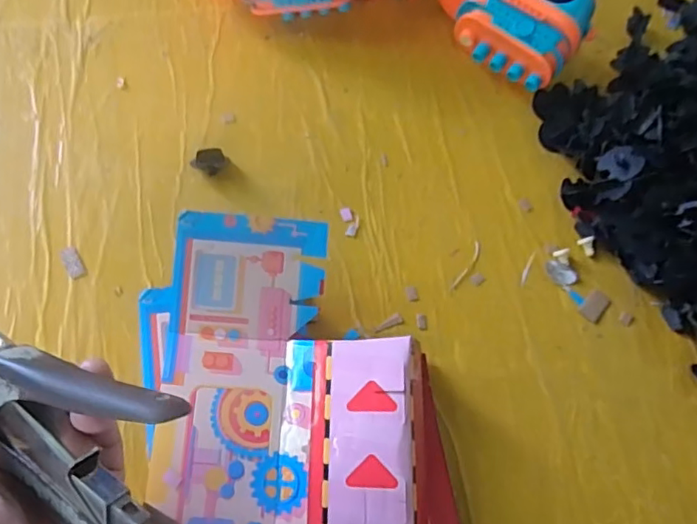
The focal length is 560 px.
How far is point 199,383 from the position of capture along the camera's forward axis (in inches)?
14.64

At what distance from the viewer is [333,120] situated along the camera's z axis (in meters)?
0.523

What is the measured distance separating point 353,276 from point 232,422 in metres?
0.155

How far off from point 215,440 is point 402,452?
12.3 cm

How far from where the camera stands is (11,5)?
530 millimetres

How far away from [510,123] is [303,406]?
0.326 meters

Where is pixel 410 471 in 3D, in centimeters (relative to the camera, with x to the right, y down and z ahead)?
(3.8, 13.3, 34.9)

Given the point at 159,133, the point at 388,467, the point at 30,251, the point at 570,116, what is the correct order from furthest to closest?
the point at 570,116, the point at 159,133, the point at 30,251, the point at 388,467

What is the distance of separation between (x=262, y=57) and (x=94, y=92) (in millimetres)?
155

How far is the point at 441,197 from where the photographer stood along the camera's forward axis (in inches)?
19.79

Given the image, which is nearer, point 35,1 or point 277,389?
point 277,389

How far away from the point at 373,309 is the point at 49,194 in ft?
0.921

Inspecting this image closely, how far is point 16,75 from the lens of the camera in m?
0.496

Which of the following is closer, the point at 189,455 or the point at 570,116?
the point at 189,455

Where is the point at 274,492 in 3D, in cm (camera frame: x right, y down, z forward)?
(-4.9, 15.1, 34.8)

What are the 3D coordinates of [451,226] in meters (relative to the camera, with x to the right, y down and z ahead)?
(0.082, -0.026, 0.491)

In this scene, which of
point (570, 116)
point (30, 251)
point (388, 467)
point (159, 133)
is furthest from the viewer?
point (570, 116)

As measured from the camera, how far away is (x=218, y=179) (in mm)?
478

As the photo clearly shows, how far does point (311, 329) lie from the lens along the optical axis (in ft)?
1.420

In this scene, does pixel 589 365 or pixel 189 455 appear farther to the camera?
pixel 589 365

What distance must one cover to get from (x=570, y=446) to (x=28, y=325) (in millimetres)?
412

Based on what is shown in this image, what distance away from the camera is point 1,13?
1.717 feet

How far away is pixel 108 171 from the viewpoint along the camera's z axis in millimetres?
467
